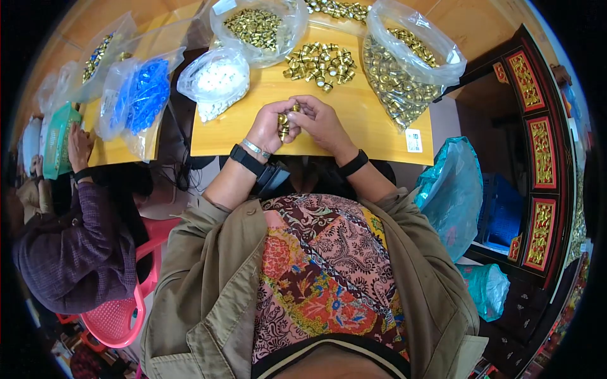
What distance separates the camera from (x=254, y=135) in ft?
1.025

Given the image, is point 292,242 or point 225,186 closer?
point 292,242

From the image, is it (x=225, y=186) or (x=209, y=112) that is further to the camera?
(x=209, y=112)

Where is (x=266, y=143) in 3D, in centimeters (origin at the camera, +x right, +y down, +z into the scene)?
(-6.0, -8.7, 32.3)

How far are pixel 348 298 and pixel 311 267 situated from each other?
5.2 centimetres

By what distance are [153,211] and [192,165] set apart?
0.313 meters

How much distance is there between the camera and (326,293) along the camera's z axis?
176mm

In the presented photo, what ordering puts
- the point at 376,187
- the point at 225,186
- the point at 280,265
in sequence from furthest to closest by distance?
the point at 376,187, the point at 225,186, the point at 280,265

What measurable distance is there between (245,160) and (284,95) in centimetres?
18.7

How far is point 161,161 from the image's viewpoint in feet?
2.672

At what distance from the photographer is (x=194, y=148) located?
38.3cm

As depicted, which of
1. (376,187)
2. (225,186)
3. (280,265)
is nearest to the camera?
(280,265)

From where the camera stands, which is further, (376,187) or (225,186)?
(376,187)

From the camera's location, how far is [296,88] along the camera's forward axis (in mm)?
388

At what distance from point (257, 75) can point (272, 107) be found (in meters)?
0.153

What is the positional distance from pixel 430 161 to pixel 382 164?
17.43 inches

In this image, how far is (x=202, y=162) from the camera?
0.794m

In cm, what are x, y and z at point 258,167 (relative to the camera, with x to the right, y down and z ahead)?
(-7.5, -4.7, 33.0)

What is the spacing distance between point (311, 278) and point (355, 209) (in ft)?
0.380

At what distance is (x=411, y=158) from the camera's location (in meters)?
0.419

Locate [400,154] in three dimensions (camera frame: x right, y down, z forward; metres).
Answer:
(0.238, -0.094, 0.413)

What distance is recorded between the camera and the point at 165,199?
0.808 meters

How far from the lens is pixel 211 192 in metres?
0.316
